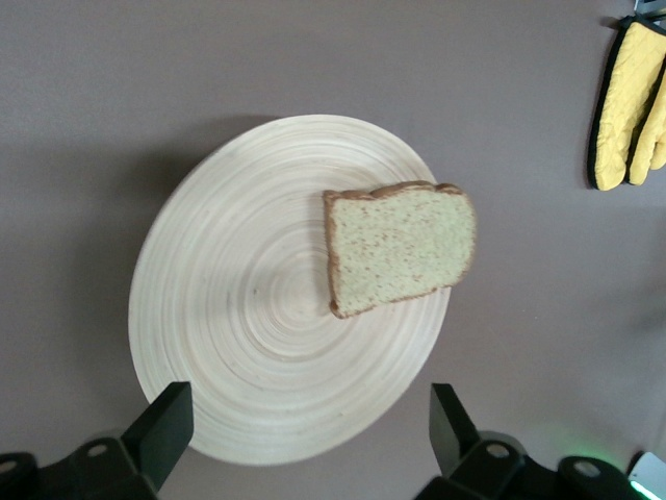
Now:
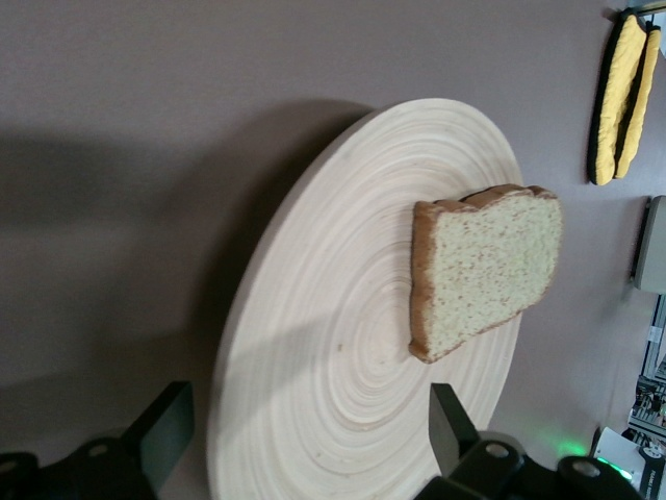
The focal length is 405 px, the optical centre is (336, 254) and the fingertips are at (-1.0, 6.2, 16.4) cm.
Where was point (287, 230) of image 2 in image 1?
[179, 202]
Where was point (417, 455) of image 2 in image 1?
[335, 394]
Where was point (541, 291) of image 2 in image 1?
[458, 274]
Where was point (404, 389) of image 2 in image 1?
[325, 338]
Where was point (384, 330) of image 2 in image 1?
[301, 287]
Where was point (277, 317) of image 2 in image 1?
[184, 259]
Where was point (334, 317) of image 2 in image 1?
[248, 268]
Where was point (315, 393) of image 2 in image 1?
[231, 319]
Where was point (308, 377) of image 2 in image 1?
[223, 307]
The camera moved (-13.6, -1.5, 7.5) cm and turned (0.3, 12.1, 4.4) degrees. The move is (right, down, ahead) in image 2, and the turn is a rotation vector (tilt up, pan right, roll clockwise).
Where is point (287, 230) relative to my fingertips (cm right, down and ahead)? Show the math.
Match in image 1: (179, 202)
Lens distortion: small
With the camera's turn undone = (179, 202) rotated by (-0.3, -12.1, -4.4) degrees = (66, 215)
Shift in x = 66 - 287 = -221 px
Pixels from centre = 66 - 336 = -270 px
Depth = (focal length * move right - pixels from centre * move ahead) / shift = (405 * (-13.6) - (-270) * 7.5) / (-221) = (-5508 - (-2025)) / (-221) = -3483 / (-221) = 15.8 cm
Right of the camera = (x - centre x) * depth / focal length = (287 - 336) * 15.8 / 405 = -1.9 cm
Down from the camera = (y - centre y) * depth / focal length = (230 - 254) * 15.8 / 405 = -0.9 cm
From the fingertips = (right, down, depth) - fingertips = (-1.9, -0.9, 15.8) - (-1.0, 6.2, 16.4) = (-0.9, -7.1, -0.6) cm
Would the fingertips close on that exact spot? no
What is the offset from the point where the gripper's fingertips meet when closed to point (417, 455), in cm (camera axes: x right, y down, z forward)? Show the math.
Match in image 1: (335, 394)
Lens distortion: small
With the camera's turn undone = (335, 394) rotated by (-0.3, -12.1, -4.4) degrees = (259, 402)
Shift in x = 259 - 417 = -158 px
Pixels from centre = 259 - 336 = -77 px
Depth = (focal length * move right - pixels from centre * move ahead) / shift = (405 * (-13.6) - (-77) * 7.5) / (-158) = (-5508 - (-577.5)) / (-158) = -4930.5 / (-158) = 31.2 cm
Right of the camera = (x - centre x) * depth / focal length = (417 - 336) * 31.2 / 405 = 6.2 cm
Down from the camera = (y - centre y) * depth / focal length = (455 - 254) * 31.2 / 405 = 15.5 cm
From the fingertips = (right, down, depth) - fingertips = (6.2, 15.5, 31.2) - (-1.0, 6.2, 16.4) = (7.2, 9.3, 14.8) cm
Would the fingertips close on that exact spot? no
